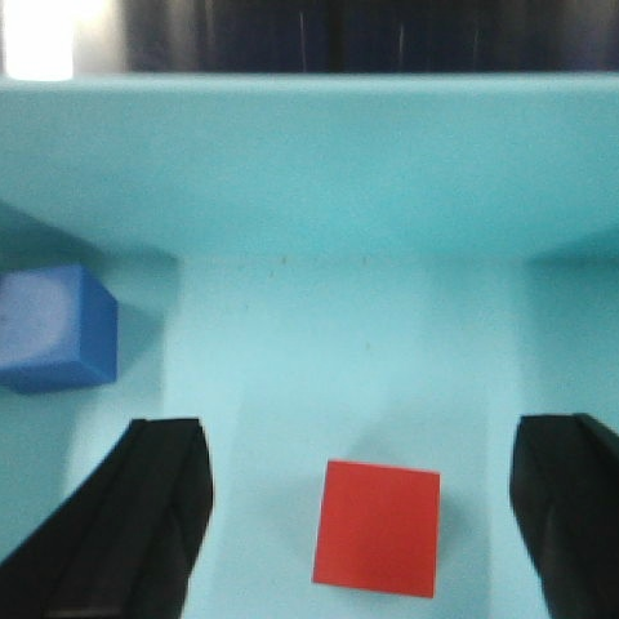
Would a 0.57 inches slot accommodate the red cube at (379, 510) widthwise?
Answer: no
In three-dimensional space, how far apart are the red cube at (379, 510) and the small blue cube at (47, 321)? Report lengths in inches. Tell me briefly.
Answer: Approximately 4.9 inches.
So how far away from us is the red cube at (379, 510) in this picture? Report lengths in inches. Tell me briefly.
Answer: Somewhere near 7.6 inches.
What's the distance from my viewpoint to the small blue cube at (47, 321)? Report lengths in inches. Answer in a sentence.
Answer: I'd say 8.5 inches.
